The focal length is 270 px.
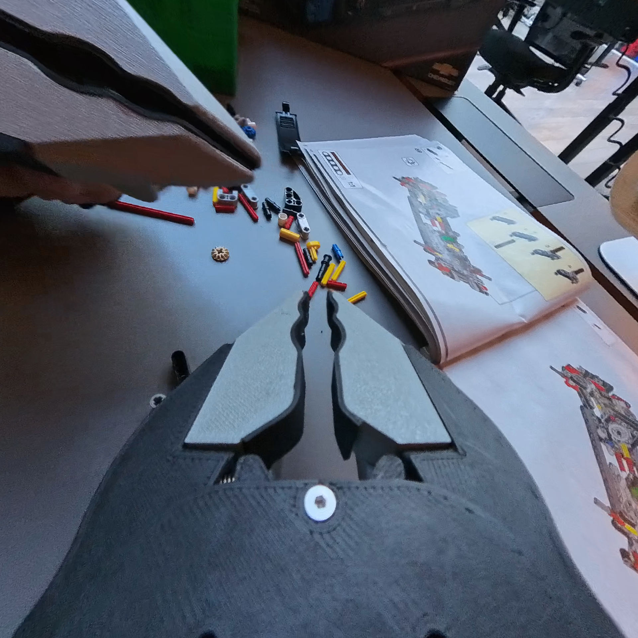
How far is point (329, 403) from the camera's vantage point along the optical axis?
6.61 inches

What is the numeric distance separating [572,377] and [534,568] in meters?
0.237

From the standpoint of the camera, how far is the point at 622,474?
0.181 metres

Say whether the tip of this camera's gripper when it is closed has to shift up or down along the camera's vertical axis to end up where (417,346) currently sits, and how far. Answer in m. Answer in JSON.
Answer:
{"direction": "down", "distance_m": 0.034}

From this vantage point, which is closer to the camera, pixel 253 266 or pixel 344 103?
pixel 253 266

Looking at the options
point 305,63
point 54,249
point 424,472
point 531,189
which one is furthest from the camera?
point 305,63

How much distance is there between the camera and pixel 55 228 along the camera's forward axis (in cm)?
18.5

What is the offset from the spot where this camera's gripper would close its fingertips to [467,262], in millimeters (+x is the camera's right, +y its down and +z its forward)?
(131, -35, 82)

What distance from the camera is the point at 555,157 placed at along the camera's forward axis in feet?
1.381

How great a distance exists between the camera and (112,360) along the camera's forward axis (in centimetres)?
15.4

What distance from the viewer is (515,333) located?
0.221 metres

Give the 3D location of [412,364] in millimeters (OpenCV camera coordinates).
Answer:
(30, 15, 87)

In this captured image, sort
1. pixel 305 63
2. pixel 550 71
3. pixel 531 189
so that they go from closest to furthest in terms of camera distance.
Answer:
pixel 531 189 < pixel 305 63 < pixel 550 71

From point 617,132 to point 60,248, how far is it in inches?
148.15

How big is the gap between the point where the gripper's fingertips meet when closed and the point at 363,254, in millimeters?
89

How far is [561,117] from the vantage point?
254.0 cm

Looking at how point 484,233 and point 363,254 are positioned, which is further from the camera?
point 484,233

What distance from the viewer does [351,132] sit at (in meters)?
0.327

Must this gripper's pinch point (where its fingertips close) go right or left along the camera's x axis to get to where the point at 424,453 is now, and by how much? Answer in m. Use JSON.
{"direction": "right", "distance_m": 0.025}

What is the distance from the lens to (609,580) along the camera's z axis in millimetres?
149

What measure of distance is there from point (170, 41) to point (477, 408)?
1.294 ft

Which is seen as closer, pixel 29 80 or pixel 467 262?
pixel 29 80

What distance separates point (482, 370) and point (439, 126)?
372 millimetres

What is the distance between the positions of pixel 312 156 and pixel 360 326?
0.229 meters

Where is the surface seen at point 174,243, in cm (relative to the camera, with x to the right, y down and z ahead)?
(-10.8, -5.7, 20.0)

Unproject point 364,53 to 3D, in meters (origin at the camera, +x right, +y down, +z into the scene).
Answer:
(0.074, -0.431, 0.434)

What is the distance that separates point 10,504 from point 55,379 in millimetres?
55
